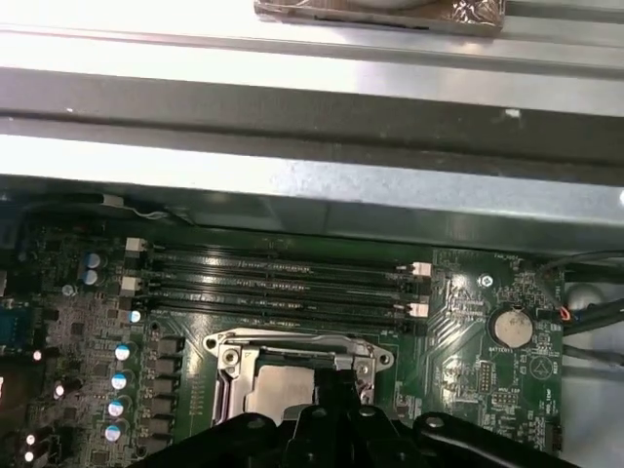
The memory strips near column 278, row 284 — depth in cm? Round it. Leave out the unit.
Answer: 21
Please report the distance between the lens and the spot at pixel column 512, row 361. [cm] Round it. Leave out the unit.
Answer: 21
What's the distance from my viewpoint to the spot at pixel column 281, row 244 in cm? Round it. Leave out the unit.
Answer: 21
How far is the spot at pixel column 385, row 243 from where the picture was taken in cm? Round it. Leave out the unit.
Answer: 21
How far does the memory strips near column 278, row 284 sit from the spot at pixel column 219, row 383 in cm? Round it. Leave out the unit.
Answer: 6
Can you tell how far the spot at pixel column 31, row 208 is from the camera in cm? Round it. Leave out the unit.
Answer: 21
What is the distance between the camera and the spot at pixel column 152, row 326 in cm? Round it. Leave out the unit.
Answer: 21
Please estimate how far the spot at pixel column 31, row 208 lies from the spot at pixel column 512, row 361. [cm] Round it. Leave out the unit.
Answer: 27
